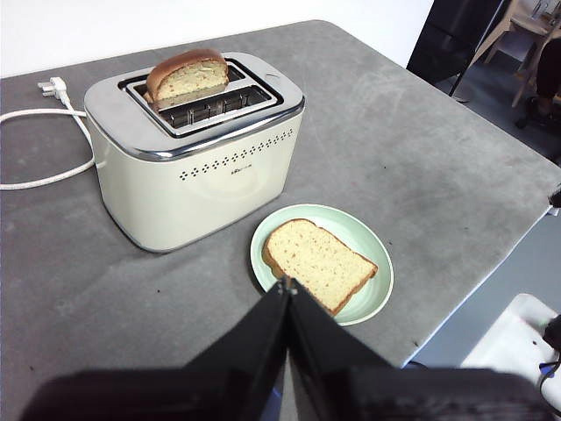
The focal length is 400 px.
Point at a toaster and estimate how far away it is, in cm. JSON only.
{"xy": [186, 168], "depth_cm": 41.8}
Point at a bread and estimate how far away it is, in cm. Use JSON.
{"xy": [301, 250], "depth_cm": 56.2}
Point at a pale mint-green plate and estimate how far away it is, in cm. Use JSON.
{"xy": [345, 227], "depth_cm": 60.0}
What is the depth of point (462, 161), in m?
0.809
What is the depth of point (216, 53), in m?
0.461
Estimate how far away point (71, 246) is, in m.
0.507
